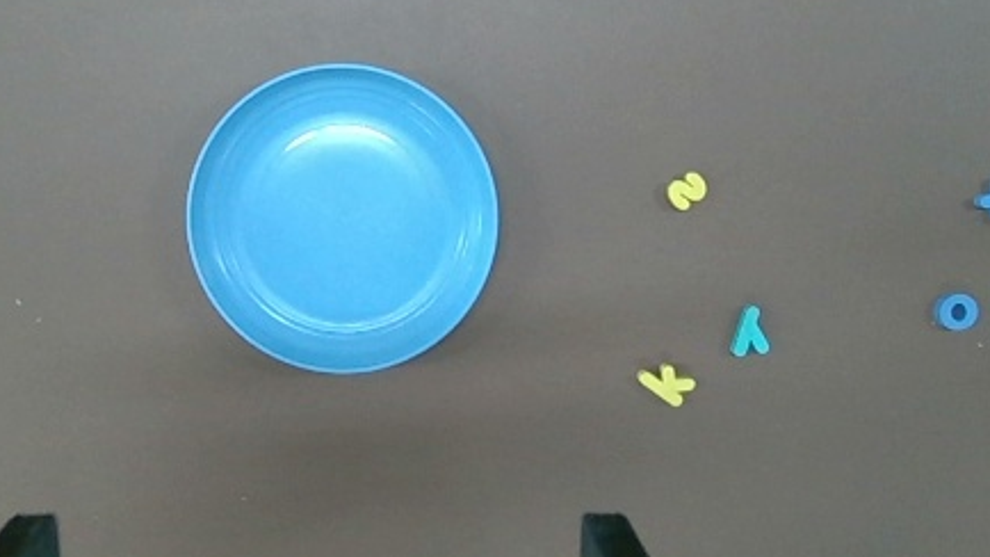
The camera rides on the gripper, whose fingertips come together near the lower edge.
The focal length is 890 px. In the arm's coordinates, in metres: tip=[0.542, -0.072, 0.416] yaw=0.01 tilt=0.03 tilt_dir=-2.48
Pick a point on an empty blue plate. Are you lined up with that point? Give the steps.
Empty blue plate: at (343, 218)
Going straight down, the gripper lands at: (380, 225)
Offset right in the image ≈ -0.025 m
Offset up in the image ≈ 0.005 m
Image right, in the arm's axes = (cos(yaw), sin(yaw)) = (cos(0.01), sin(0.01)) = (1.000, 0.010)
Image up, in the arm's axes = (-sin(yaw), cos(yaw)) = (-0.010, 1.000)
Move = offset right * image right + offset up * image up = -0.025 * (1.000, 0.010) + 0.005 * (-0.010, 1.000) = (-0.025, 0.005) m
New position = tip + move = (0.542, -0.072) + (-0.025, 0.005) = (0.517, -0.067) m
Length of the move = sqrt((-0.025)^2 + 0.005^2) = 0.025 m
Lined up (within 0.02 m)? 0.025 >= 0.02, so no
